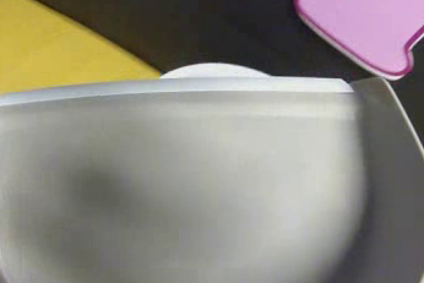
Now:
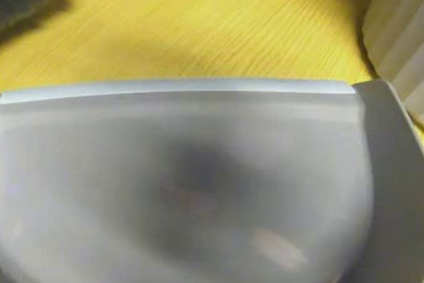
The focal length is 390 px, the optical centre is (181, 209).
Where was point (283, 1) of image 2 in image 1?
hidden
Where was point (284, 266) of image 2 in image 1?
moved
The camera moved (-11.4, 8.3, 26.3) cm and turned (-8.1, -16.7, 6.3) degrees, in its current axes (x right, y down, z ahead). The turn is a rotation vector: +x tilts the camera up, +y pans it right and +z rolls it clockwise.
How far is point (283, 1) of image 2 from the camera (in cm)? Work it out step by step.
Same point in image 1: hidden, so can't triangulate
Depth: about 24.2 cm
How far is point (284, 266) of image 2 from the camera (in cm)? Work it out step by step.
Same point in image 1: it moved, so can't triangulate
Depth: about 15.9 cm
